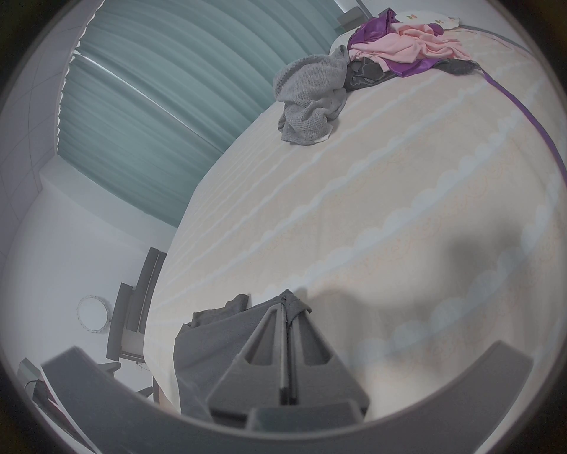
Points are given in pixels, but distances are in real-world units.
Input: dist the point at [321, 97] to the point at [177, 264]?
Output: 69.2 centimetres
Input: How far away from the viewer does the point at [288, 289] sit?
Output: Maybe 14.6 centimetres.
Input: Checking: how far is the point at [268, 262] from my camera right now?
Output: 18.3 centimetres.
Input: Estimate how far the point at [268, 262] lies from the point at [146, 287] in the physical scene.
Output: Best guess: 237.8 centimetres.
